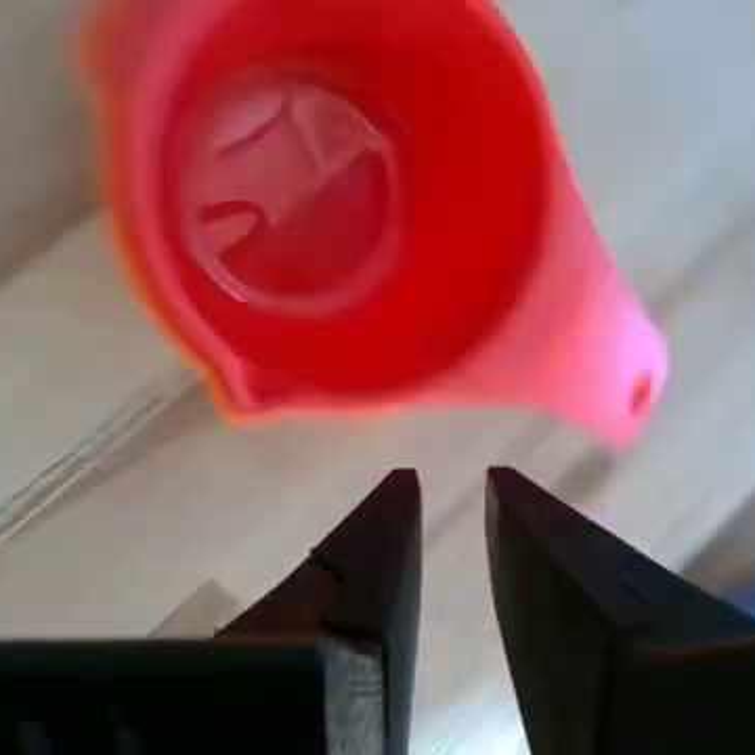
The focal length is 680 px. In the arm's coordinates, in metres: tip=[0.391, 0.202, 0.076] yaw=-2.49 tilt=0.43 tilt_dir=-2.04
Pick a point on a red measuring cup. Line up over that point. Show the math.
Red measuring cup: pixel (319, 200)
Where the gripper would land: (316, 397)
Error right in the image ≈ -0.001 m
Error up in the image ≈ 0.051 m
Image right, in the arm's axes = (cos(yaw), sin(yaw)) = (cos(-2.49), sin(-2.49)) = (-0.795, -0.606)
Image up, in the arm's axes = (-sin(yaw), cos(yaw)) = (0.606, -0.795)
Move = error right × image right + error up × image up = -0.001 × (-0.795, -0.606) + 0.051 × (0.606, -0.795) = (0.032, -0.040) m
Goal = tip + move = (0.391, 0.202) + (0.032, -0.040) = (0.423, 0.162) m
Distance to move = √(0.032² + (-0.040)²) = 0.051 m
Lined up before moving (within 0.02 m)? 0.051 ≥ 0.02, so no
